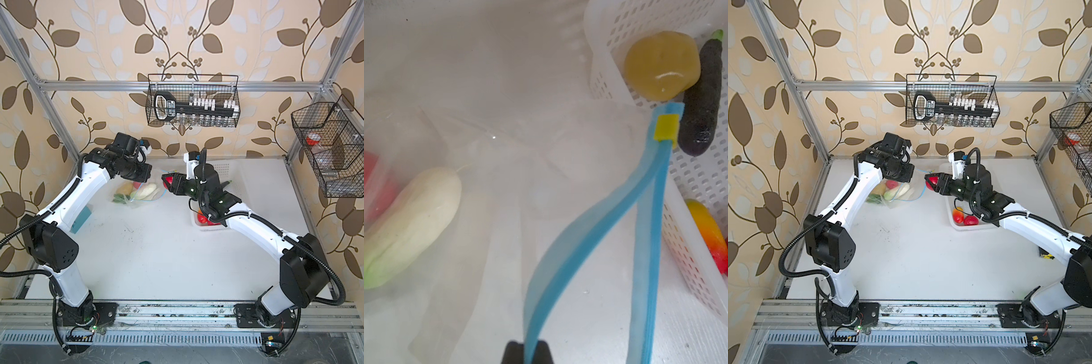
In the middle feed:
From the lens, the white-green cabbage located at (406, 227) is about 10.3 in away.
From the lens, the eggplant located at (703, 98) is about 13.1 in away.
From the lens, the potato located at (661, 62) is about 12.2 in away.
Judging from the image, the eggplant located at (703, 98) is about 5.6 in long.
